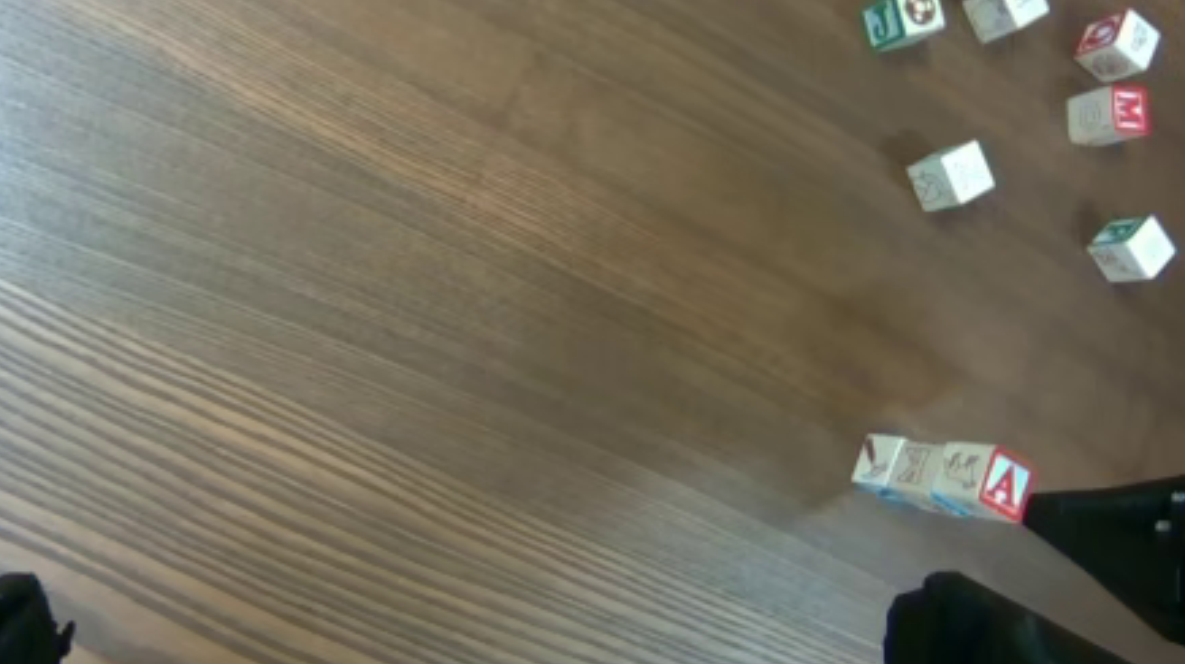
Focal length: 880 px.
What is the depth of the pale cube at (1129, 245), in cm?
54.2
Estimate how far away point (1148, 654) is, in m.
0.563
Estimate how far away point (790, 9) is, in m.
0.521
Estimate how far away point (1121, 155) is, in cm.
58.7
